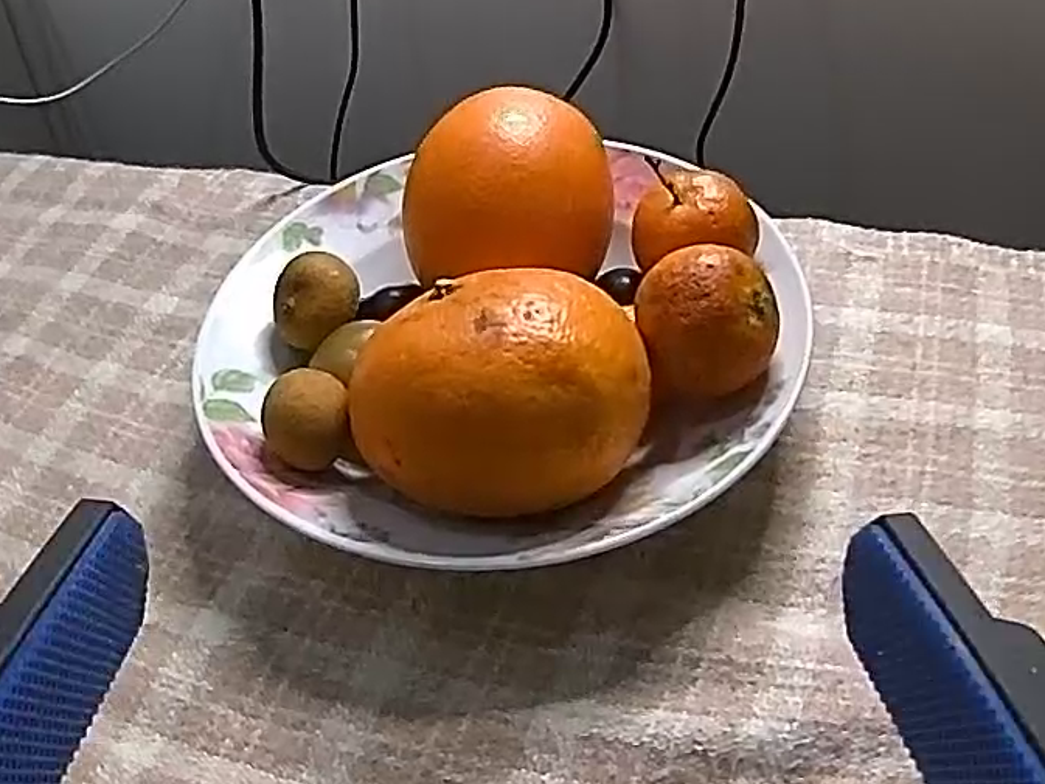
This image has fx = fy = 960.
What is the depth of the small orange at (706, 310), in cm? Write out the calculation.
Physical size: about 3.9 cm
Opposite edges: (687, 246), (731, 394)
Apparent size = sqrt((731 - 687)^2 + (394 - 246)^2) = 154 px
Depth = focal length * physical size / apparent size = 960 * 3.9 / 154 = 24.3 cm
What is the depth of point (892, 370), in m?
0.275
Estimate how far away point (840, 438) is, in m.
0.257
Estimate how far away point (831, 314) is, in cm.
29.8
